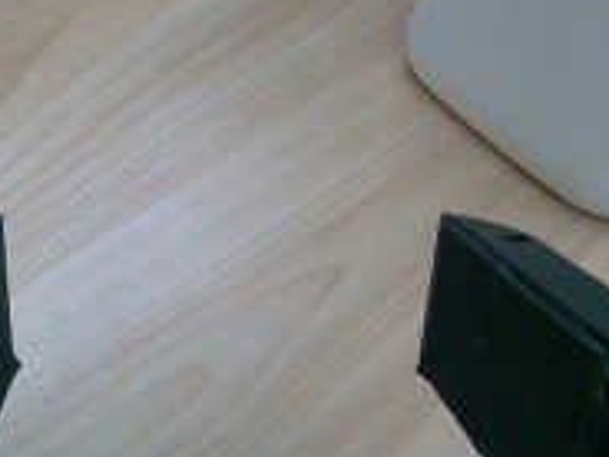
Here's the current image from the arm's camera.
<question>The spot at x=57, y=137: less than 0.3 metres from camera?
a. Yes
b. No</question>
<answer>a.</answer>
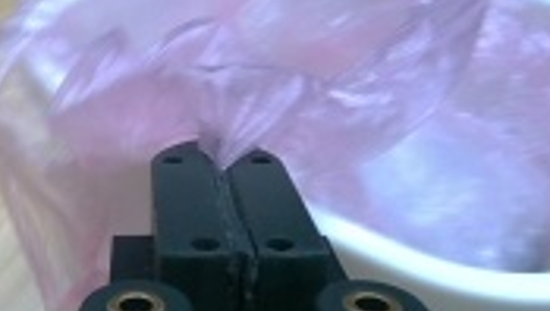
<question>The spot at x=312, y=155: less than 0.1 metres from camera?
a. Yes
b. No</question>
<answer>b.</answer>
